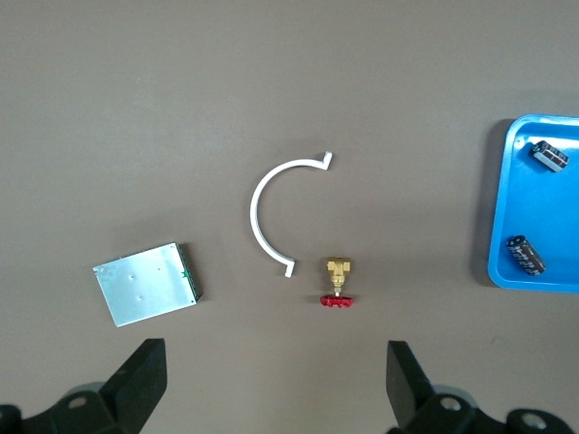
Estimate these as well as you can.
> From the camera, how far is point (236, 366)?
about 618 millimeters
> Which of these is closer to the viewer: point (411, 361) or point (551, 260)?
point (411, 361)
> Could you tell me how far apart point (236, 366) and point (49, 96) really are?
about 507 millimeters
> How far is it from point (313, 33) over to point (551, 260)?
about 515 millimeters
